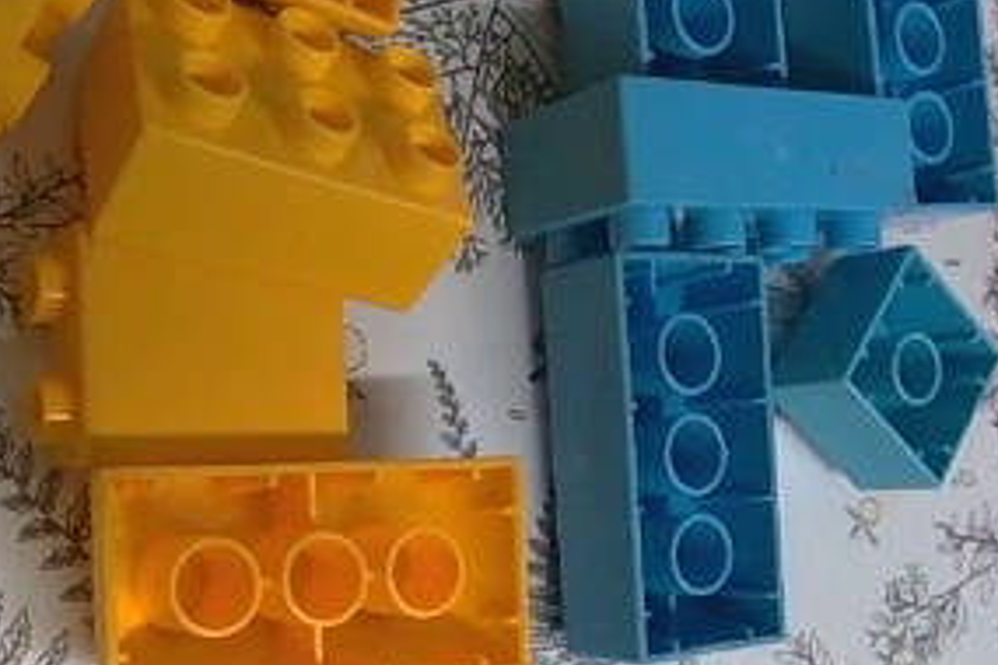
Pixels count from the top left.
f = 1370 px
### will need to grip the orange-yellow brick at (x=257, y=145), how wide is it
Somewhere near 36 millimetres.

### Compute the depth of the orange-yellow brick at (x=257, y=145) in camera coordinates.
I'd estimate 168 millimetres.

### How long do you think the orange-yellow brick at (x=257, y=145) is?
Maybe 51 millimetres.

